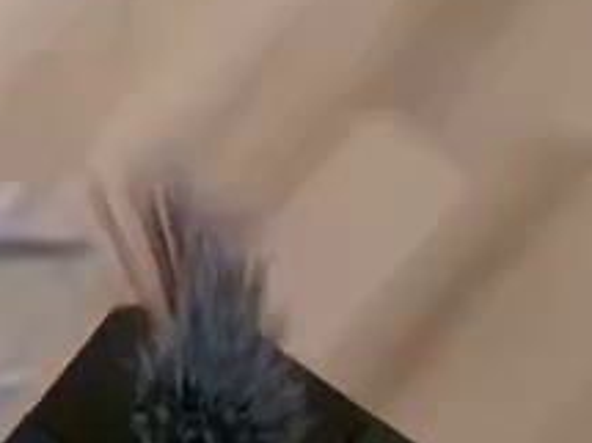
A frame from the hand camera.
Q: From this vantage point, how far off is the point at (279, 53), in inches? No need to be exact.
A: 11 in
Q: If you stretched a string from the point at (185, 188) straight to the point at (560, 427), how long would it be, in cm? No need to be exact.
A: 13 cm
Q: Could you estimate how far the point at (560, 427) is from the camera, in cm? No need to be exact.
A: 26 cm
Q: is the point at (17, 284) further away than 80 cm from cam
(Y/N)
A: N
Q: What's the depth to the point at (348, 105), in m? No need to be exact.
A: 0.28 m
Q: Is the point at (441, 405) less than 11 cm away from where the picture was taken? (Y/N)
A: N
